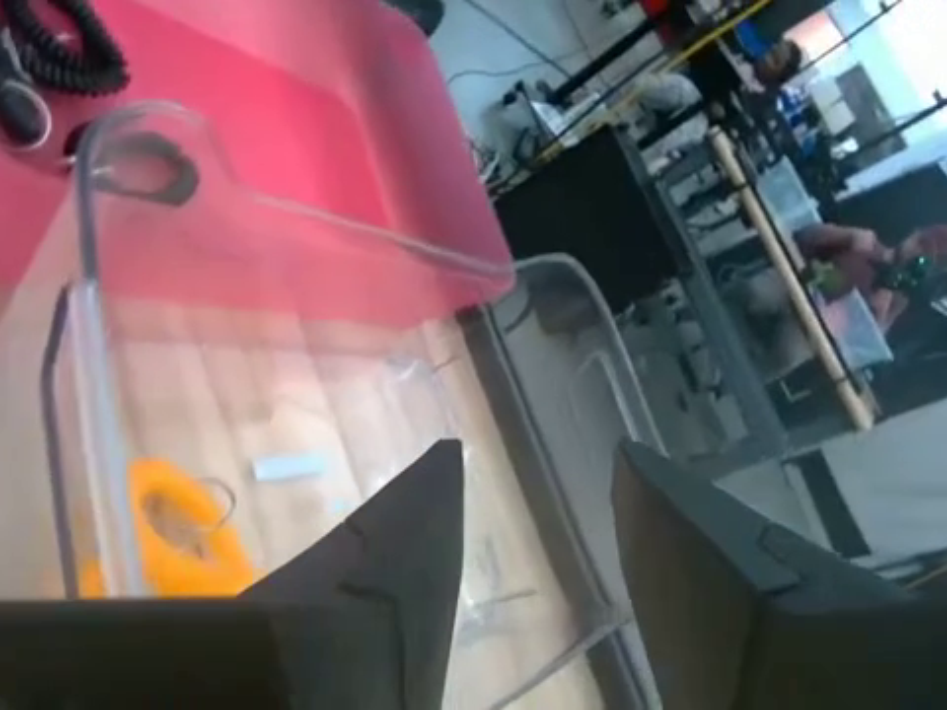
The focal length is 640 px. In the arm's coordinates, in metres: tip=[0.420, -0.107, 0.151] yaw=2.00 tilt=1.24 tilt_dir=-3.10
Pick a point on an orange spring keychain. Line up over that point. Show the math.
Orange spring keychain: at (184, 572)
Going straight down, the gripper lands at: (117, 654)
Gap right in the image ≈ -0.001 m
Gap up in the image ≈ 0.016 m
Image right, in the arm's axes = (cos(yaw), sin(yaw)) = (cos(2.00), sin(2.00)) = (-0.416, 0.909)
Image up, in the arm's axes = (-sin(yaw), cos(yaw)) = (-0.909, -0.416)
Move = gap right * image right + gap up * image up = -0.001 * (-0.416, 0.909) + 0.016 * (-0.909, -0.416) = (-0.014, -0.008) m
Goal = tip + move = (0.420, -0.107) + (-0.014, -0.008) = (0.406, -0.115) m
Length of the move = sqrt((-0.014)^2 + (-0.008)^2) = 0.016 m
Lined up before moving (within 0.02 m)? 0.016 < 0.02, so yes
